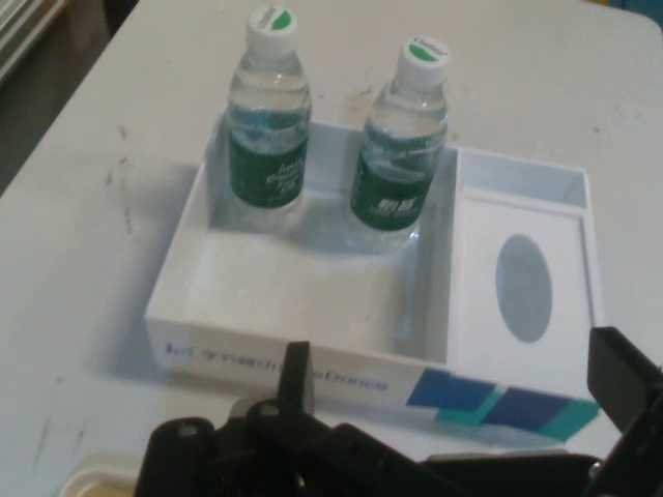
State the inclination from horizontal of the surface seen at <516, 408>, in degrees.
87°.
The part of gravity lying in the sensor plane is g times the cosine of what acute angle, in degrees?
54°.
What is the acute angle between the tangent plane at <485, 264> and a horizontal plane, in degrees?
2°.
